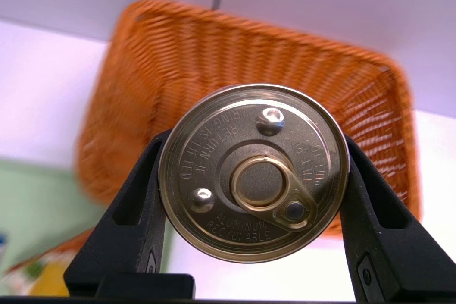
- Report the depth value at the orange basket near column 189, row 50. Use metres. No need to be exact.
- 0.30 metres
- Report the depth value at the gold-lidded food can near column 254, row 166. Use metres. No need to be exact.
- 0.09 metres
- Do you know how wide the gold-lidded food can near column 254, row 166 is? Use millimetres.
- 66 millimetres
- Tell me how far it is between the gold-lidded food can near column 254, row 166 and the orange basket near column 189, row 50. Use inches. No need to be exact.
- 10 inches
